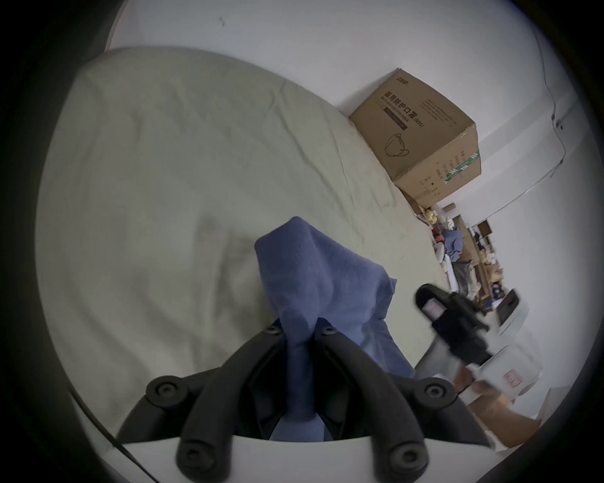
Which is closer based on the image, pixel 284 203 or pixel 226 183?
pixel 226 183

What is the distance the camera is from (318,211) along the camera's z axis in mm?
279

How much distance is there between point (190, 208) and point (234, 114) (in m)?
0.234

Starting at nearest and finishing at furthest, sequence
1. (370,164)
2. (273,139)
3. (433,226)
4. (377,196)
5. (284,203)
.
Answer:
(284,203), (273,139), (377,196), (370,164), (433,226)

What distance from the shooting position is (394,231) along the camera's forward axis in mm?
442

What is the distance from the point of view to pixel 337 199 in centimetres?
32.9

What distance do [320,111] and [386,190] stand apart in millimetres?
412

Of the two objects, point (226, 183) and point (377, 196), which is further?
point (377, 196)

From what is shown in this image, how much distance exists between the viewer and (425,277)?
473 millimetres

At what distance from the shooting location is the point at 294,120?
0.397 metres

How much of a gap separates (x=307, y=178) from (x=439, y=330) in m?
0.301

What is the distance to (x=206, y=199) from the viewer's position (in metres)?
0.176

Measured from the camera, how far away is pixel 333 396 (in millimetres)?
62

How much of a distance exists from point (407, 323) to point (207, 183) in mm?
429

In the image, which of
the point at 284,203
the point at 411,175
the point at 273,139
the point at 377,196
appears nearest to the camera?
the point at 284,203

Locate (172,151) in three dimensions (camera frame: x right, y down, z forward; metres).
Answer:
(-0.166, -0.115, 0.168)

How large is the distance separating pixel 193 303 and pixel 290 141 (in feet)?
1.100

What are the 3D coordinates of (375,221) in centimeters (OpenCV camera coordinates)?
(17.1, -4.8, 39.3)

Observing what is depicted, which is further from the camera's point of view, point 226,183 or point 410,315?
point 410,315

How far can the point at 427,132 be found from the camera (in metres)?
0.563

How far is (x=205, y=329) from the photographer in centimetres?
12.6

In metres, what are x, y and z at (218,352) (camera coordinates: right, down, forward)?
(-0.071, 0.095, 0.122)

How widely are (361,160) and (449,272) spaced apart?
0.710 meters
